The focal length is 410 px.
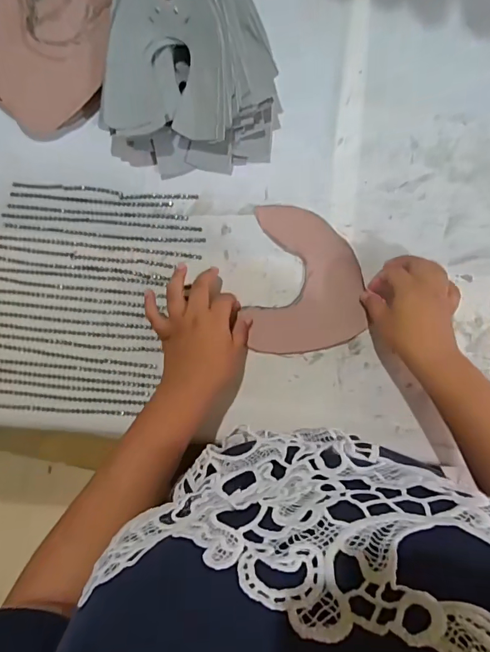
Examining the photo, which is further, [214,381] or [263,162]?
[263,162]

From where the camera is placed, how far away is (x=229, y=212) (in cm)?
48.3

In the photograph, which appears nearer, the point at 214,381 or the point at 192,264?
the point at 214,381

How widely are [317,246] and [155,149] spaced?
0.725 ft

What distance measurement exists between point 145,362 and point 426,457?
0.32m

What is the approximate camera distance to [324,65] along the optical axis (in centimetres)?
49.4

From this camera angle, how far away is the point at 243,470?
0.27 metres

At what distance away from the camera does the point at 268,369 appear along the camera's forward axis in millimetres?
464

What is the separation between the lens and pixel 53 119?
1.610 ft

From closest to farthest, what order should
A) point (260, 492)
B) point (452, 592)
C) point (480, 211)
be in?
point (452, 592) → point (260, 492) → point (480, 211)

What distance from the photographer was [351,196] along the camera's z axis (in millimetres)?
479

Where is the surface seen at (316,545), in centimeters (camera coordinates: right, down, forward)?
(3.2, 9.9, 18.8)

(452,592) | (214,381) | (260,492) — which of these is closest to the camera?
(452,592)

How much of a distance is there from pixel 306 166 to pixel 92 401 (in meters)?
0.36

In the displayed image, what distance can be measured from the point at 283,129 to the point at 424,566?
462 mm

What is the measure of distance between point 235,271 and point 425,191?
0.783ft

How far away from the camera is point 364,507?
0.655ft

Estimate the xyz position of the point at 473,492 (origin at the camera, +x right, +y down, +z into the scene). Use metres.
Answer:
(0.112, 0.082, 0.204)

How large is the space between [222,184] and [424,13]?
0.33 meters

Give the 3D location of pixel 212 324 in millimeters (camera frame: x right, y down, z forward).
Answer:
(-32, -1, 408)

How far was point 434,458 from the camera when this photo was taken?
17.54 inches

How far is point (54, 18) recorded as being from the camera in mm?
489

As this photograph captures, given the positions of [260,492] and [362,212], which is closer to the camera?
[260,492]
